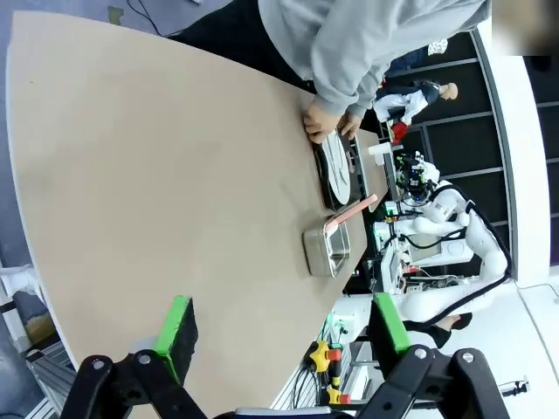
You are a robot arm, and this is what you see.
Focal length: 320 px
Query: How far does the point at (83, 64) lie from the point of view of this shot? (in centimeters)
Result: 26.1 centimetres
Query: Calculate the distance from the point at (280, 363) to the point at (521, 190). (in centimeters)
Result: 420.5 centimetres
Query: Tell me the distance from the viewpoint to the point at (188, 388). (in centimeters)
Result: 32.9 centimetres
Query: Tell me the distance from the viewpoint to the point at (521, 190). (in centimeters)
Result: 325.6 centimetres
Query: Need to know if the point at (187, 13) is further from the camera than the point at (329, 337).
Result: yep
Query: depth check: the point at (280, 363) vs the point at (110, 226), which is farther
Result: the point at (280, 363)
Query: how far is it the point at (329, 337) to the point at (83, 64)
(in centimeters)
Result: 115.9 centimetres
